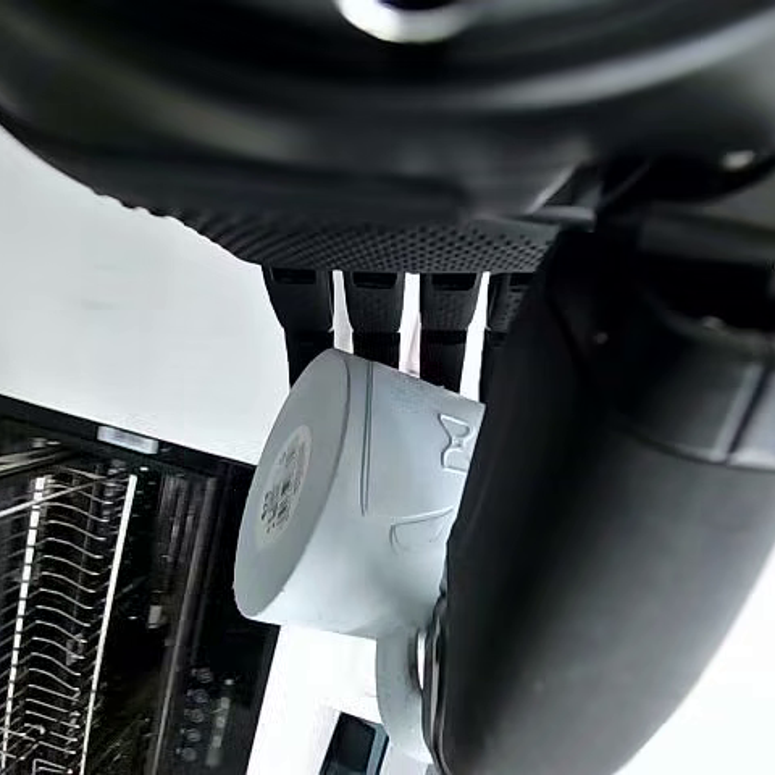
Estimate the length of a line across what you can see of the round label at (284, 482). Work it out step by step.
Actual size ≈ 3.0 cm
Edges: (269, 543), (299, 426)
Apparent size = √((299 - 269)² + (543 - 426)²) = 121 px
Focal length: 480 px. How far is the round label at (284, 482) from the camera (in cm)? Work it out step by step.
Distance from the camera = focal length × actual size / apparent size = 480 × 3.0 / 121 = 11.9 cm
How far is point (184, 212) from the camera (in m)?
0.063
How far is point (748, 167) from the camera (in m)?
0.047
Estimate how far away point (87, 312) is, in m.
0.478
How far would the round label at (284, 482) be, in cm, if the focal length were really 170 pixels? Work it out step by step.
Distance from the camera = focal length × actual size / apparent size = 170 × 3.0 / 121 = 4.2 cm
